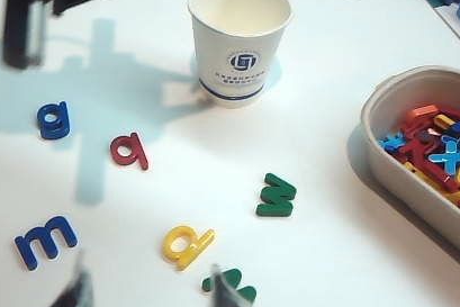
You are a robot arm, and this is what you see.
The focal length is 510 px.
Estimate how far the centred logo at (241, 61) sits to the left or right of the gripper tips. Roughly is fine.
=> Approximately 4 centimetres to the right.
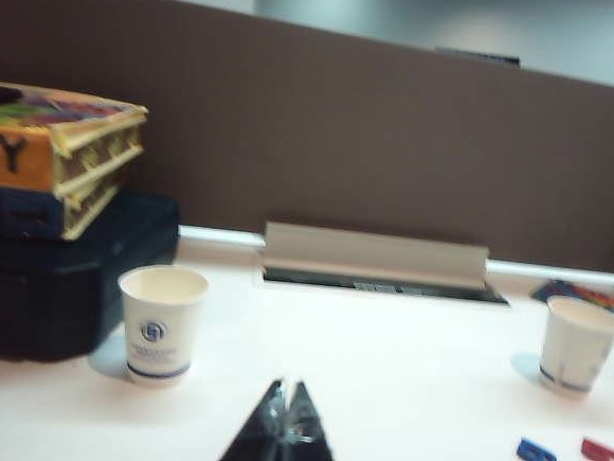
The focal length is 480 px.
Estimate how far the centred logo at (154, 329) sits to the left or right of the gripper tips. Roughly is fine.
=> Approximately 14 centimetres to the left.
